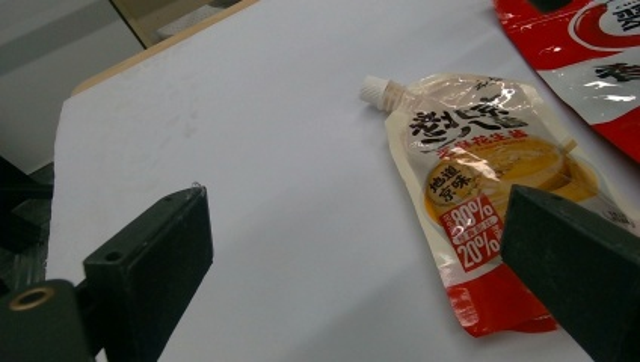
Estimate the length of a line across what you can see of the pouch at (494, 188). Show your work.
Physical size ≈ 9.1 cm
Opposite edges: (419, 221), (583, 151)
Size in pixels = √((583 − 419)² + (221 − 151)²) = 178 px
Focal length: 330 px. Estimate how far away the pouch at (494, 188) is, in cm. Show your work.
Depth = focal length × physical size ÷ size in pixels = 330 × 9.1 ÷ 178 = 16.9 cm
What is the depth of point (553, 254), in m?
0.075
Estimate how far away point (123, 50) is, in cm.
121.6
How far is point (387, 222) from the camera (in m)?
0.173
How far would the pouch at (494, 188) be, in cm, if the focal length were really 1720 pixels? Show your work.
Depth = focal length × physical size ÷ size in pixels = 1720 × 9.1 ÷ 178 = 87.9 cm
